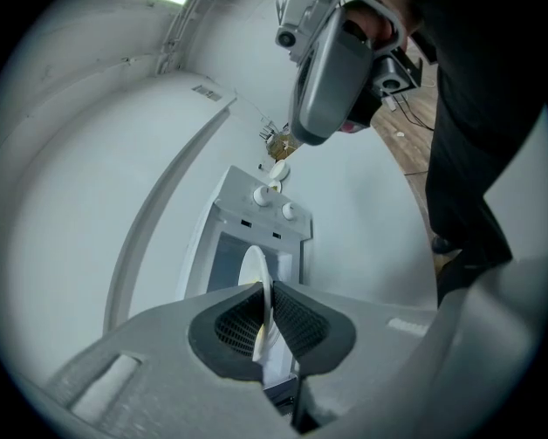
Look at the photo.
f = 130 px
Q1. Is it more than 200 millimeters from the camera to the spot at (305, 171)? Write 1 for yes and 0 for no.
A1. 1

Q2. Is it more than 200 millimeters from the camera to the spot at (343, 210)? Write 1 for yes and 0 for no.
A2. 1

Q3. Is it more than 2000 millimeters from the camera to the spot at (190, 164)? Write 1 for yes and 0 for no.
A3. 0

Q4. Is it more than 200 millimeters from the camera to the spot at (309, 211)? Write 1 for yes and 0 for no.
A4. 1

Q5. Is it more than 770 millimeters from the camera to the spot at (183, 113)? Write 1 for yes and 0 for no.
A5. 1

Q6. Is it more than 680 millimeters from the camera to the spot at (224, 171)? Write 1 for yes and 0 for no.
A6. 1

